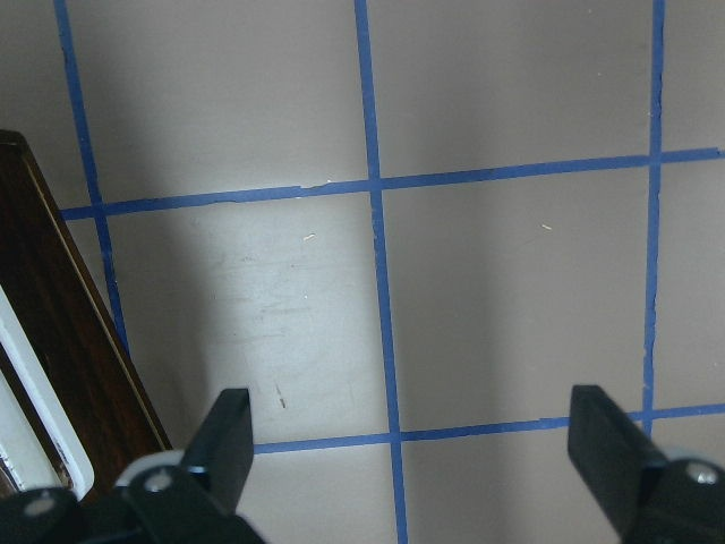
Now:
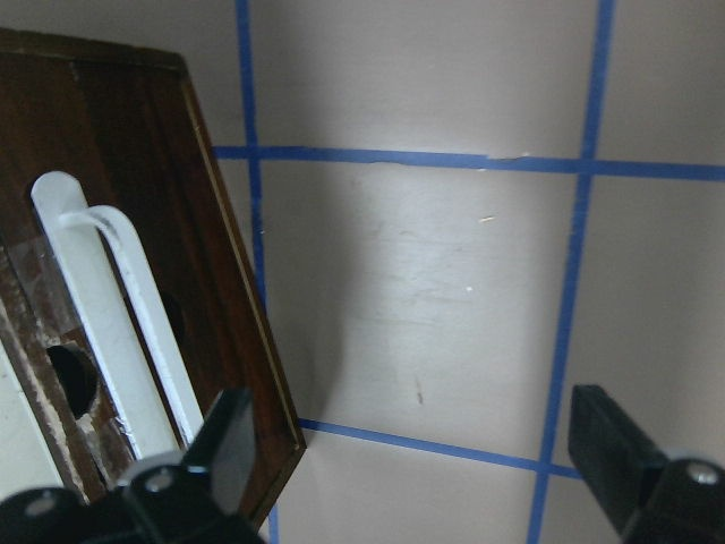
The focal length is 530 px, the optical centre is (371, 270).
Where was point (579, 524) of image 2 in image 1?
[435, 482]
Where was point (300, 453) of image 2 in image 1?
hidden
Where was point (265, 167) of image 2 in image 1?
[112, 221]
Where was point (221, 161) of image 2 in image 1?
[69, 222]
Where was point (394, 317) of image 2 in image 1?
[248, 334]
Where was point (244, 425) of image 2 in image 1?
on the gripper
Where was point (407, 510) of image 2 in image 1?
[290, 513]
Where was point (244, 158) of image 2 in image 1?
[90, 216]
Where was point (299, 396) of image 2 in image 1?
[173, 427]
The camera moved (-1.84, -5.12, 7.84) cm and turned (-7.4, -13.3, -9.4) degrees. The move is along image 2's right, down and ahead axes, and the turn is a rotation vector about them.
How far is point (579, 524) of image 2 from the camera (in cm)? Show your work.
Match in image 1: (435, 482)
Lens distortion: small
Without the rotation = (435, 482) rotated by (7.4, 13.3, 9.4) degrees = (528, 432)
Disparity in y = 432 − 524 = -92 px
Pixels from centre = 432 − 270 = 162 px
Depth = (focal length × move down − pixels from centre × move ahead) ÷ disparity = (530 × (-5.12) − 162 × 7.84) ÷ (-92) = (-2713.6 − 1270.08) ÷ (-92) = -3983.68 ÷ (-92) = 43.3 cm
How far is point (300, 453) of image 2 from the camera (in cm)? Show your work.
Match in image 1: hidden, so can't triangulate
Depth by eye ≈ 45.7 cm
